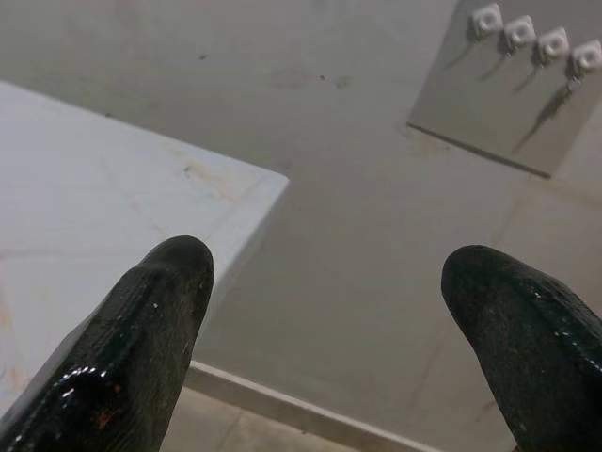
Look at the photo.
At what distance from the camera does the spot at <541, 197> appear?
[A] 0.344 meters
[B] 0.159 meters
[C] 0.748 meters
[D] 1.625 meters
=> [C] 0.748 meters
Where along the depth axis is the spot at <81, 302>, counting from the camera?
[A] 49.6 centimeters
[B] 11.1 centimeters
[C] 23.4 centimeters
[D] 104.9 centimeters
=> [C] 23.4 centimeters
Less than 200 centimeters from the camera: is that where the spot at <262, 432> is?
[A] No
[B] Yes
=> [B] Yes
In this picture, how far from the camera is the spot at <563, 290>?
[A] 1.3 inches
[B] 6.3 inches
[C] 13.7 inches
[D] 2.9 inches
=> [D] 2.9 inches
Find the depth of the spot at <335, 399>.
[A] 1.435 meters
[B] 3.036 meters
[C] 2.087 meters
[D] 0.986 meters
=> [D] 0.986 meters
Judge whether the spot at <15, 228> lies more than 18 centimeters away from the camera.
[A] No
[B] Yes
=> [B] Yes
